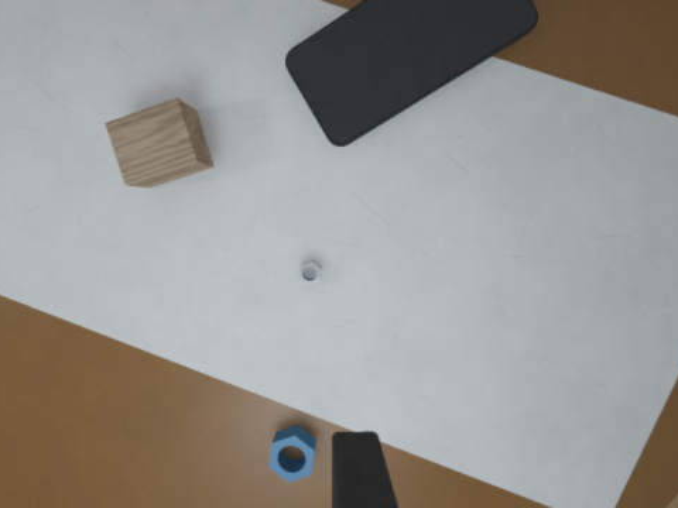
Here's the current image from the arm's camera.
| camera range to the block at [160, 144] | 283 mm |
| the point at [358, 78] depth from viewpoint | 303 mm |
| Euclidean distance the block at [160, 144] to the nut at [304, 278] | 133 mm |
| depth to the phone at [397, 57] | 300 mm |
